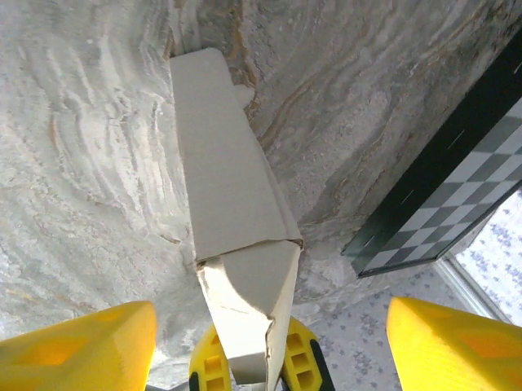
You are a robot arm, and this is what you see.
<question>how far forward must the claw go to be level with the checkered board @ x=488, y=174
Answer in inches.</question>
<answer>10.2 inches</answer>
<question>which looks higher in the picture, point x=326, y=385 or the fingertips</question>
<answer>The fingertips</answer>
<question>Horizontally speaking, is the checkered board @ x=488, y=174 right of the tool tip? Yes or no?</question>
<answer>Yes</answer>
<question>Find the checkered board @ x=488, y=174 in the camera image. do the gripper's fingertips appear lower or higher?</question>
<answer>Lower</answer>
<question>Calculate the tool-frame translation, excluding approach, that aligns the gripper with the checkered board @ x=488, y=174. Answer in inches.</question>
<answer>9.5 inches right, then 2.3 inches down</answer>
